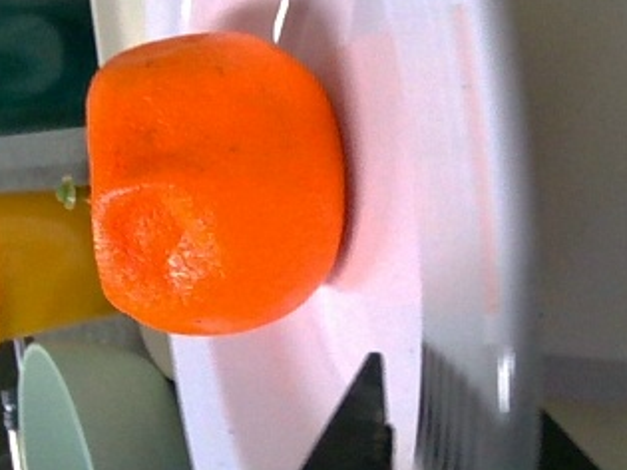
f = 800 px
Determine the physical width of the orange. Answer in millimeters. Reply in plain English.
The orange has a width of 54 mm.
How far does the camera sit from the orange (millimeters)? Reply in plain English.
The camera is separated from the orange by 162 mm.
